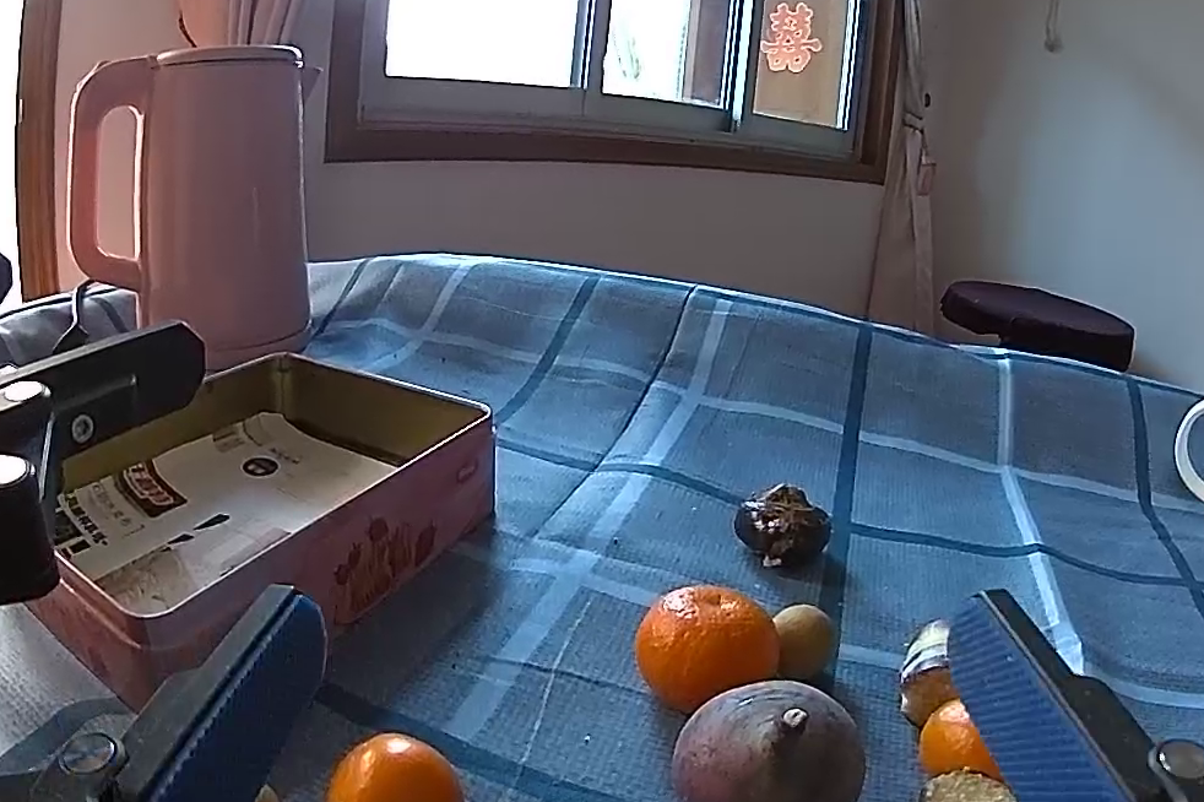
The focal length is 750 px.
Question: Is the tin at [407, 525] found to the left or right of the brownish round fruit at [769, 770] in this wrist-cam image?
Answer: left

Question: If the robot picked up the dark fruit at [784, 525], which horizontal direction would it need to carry it to reach the tin at [407, 525]?
Answer: left

Question: When the small yellow fruit at [806, 641] is moved to the tin at [407, 525], does it go right or left in the photo?
Answer: left

